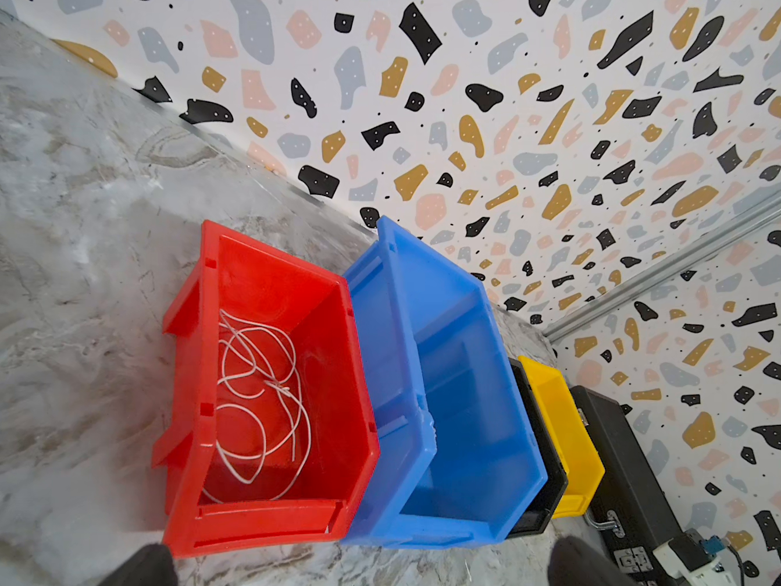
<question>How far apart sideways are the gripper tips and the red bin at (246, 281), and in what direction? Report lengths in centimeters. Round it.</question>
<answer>9 centimeters left</answer>
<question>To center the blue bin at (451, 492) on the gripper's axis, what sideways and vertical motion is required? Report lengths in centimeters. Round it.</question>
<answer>9 centimeters right, then 20 centimeters down</answer>
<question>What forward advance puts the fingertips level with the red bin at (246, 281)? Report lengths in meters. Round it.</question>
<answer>About 0.22 meters</answer>
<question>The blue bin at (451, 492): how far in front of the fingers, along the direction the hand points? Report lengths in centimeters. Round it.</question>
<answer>About 21 centimeters</answer>
